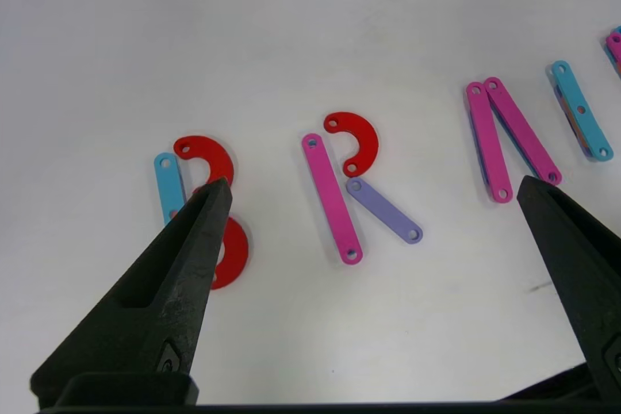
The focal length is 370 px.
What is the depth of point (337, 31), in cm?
40.4
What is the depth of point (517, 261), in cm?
35.2
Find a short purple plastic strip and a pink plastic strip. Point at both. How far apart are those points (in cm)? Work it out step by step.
Short purple plastic strip: at (364, 193), depth ≈ 35.4 cm
Pink plastic strip: at (318, 160), depth ≈ 35.4 cm
Gap across the image ≈ 5.4 cm
Depth gap = 35.4 − 35.4 = 0.0 cm
Distance = √(gap across the image² + depth gap²) = √(5.4² + 0.0²) = 5.4 cm
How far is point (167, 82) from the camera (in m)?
0.377
